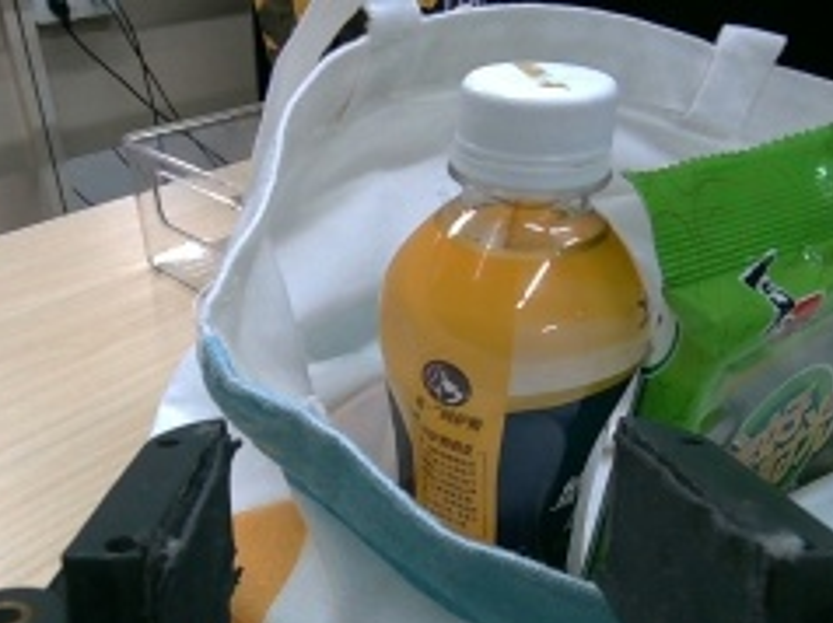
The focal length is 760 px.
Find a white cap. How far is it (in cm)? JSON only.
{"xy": [537, 110], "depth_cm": 13.8}
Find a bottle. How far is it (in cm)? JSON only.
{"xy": [512, 288], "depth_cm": 15.1}
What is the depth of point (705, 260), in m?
0.144
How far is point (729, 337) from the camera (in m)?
0.144
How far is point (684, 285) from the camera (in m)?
0.144
